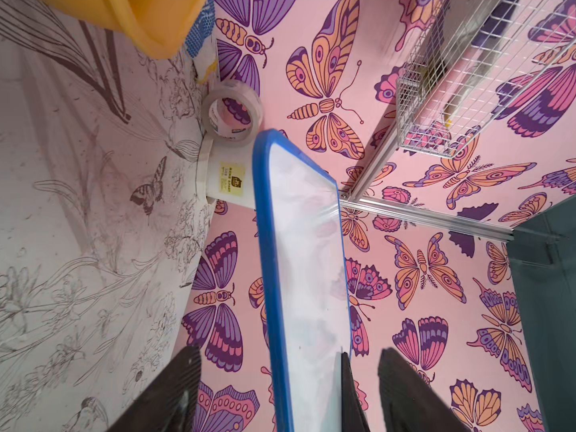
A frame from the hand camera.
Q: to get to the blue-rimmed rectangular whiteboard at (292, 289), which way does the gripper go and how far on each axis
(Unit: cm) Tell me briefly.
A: Should be 0.0cm right, 0.6cm up and 2.9cm forward.
